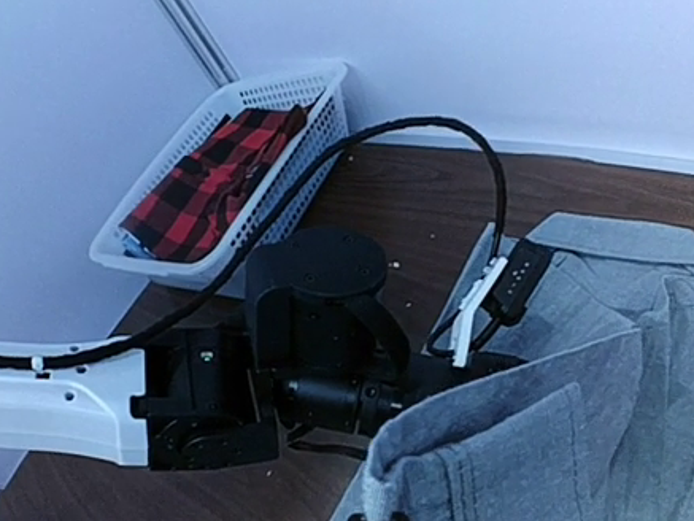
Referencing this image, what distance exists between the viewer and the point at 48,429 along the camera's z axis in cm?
25.2

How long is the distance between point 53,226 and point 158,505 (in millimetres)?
407

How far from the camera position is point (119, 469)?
0.525m

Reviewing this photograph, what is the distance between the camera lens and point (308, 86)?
2.276 feet

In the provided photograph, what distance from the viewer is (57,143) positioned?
0.648 metres

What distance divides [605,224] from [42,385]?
447 millimetres

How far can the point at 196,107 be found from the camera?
805 mm

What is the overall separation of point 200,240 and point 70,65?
1.037 ft

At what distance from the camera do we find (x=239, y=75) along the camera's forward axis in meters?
0.813

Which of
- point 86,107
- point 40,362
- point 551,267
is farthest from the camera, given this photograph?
point 86,107

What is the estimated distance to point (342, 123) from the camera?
685mm

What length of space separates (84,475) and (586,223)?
598mm

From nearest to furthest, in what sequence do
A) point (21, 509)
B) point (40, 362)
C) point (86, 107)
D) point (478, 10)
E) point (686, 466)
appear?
point (40, 362), point (686, 466), point (478, 10), point (21, 509), point (86, 107)

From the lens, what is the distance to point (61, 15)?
0.607 meters

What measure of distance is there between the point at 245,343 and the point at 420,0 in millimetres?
402

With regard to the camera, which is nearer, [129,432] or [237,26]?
[129,432]

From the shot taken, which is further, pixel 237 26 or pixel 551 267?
pixel 237 26

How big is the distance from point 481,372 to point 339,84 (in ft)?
1.487

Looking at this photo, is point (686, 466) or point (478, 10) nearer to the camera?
point (686, 466)

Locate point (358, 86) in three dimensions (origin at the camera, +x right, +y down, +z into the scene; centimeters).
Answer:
(1.4, -22.7, 68.1)

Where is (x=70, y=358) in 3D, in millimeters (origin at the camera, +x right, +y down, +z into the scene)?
(-153, 54, 268)

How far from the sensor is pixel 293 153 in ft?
1.940

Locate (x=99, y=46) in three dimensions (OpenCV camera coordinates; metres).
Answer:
(-0.350, -0.296, 0.661)
